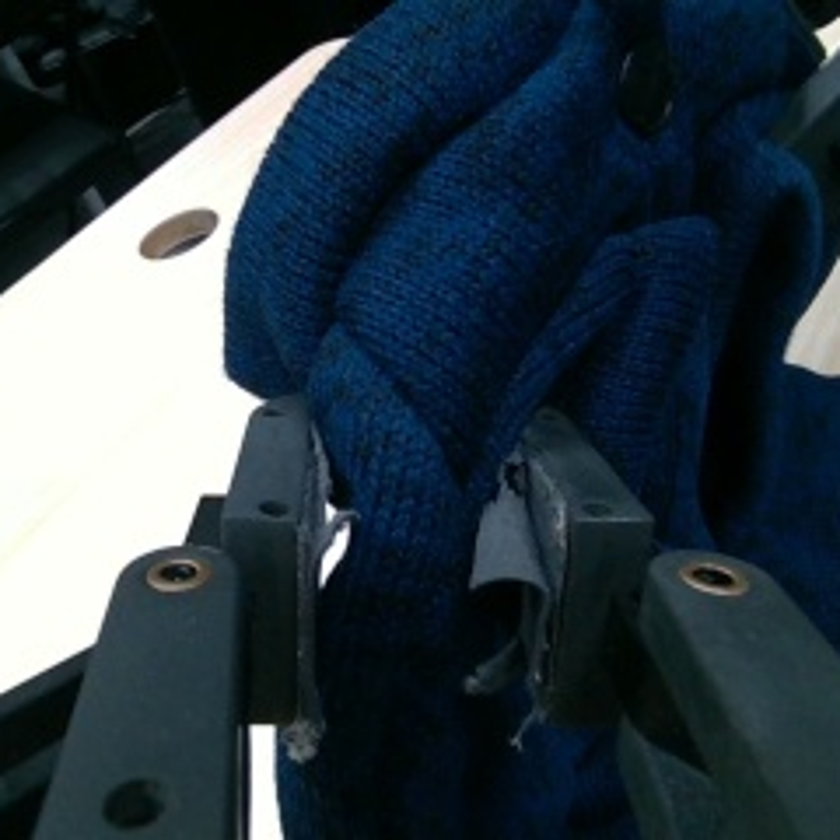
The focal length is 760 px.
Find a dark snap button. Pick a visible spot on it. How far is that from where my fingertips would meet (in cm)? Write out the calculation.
Where the fingertips would meet: at (404, 470), depth: about 11.4 cm
Dark snap button: at (645, 78), depth: about 11.0 cm
Ahead = object depth - fingertip depth = 11.0 - 11.4 = -0.4 cm
Right of the fingertips: about 3.5 cm
Down from the fingertips: about -5.7 cm
Straight-line distance = sqrt(ahead^2 + right^2 + down^2) = sqrt((-0.4)^2 + 3.5^2 + (-5.7)^2) = 6.7 cm
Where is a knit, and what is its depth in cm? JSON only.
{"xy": [512, 253], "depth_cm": 9.6}
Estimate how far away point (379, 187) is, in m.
0.099
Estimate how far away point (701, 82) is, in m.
0.119
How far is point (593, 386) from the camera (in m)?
0.097
